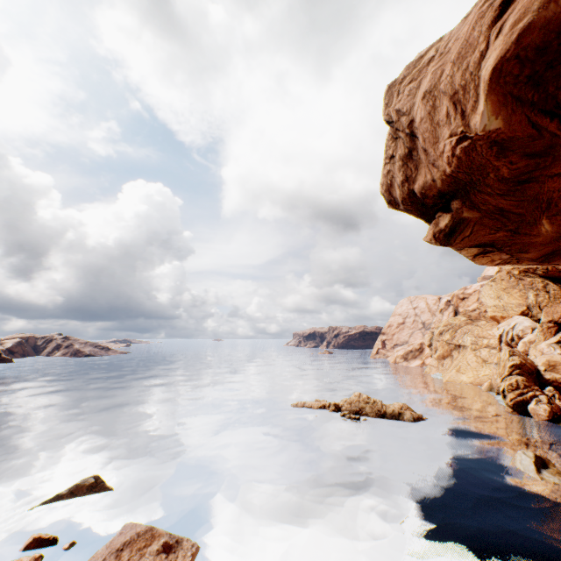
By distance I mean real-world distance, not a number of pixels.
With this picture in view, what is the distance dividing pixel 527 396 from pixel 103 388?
6821 centimetres

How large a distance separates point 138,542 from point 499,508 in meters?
20.2

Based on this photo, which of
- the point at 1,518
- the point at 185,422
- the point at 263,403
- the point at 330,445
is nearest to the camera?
the point at 1,518

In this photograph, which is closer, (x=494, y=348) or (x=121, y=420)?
(x=121, y=420)

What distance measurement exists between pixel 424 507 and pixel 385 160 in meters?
26.5

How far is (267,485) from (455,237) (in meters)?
22.7

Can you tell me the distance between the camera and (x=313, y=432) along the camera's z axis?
3028 centimetres

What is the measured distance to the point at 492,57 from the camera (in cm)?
1347

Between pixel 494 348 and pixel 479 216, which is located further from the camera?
pixel 494 348

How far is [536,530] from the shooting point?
15.2 meters

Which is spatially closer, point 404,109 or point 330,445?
point 404,109

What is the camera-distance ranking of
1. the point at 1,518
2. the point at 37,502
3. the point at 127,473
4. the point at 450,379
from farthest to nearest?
the point at 450,379
the point at 127,473
the point at 37,502
the point at 1,518

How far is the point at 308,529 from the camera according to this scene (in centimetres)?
1534

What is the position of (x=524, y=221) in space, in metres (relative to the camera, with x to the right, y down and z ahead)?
(15.58, -3.78, 17.91)

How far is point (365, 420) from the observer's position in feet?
112

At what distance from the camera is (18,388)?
5403 centimetres

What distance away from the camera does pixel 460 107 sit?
15.6 meters

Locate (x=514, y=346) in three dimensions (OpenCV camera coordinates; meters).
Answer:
(44.98, 12.70, 53.81)

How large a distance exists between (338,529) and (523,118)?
905 inches

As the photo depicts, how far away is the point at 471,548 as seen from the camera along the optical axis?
13.9 m

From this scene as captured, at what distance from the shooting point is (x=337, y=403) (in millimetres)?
38844

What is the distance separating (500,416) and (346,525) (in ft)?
105

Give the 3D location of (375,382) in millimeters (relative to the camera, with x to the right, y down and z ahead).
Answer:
(20640, 22162, 60875)
